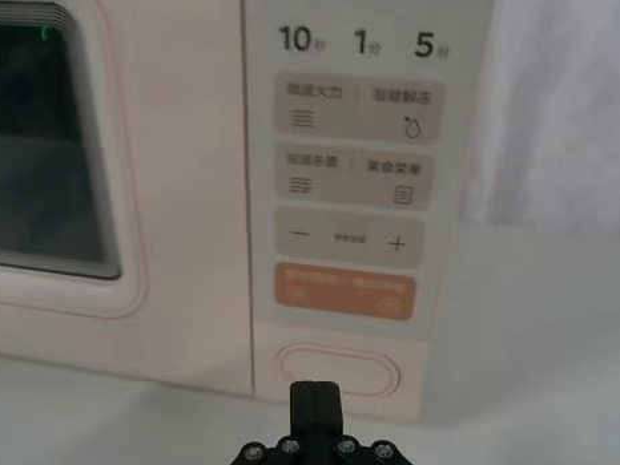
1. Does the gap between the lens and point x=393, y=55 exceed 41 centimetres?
no
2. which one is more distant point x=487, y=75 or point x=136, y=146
point x=487, y=75
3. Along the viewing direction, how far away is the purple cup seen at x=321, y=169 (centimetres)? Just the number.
no purple cup visible
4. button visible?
yes
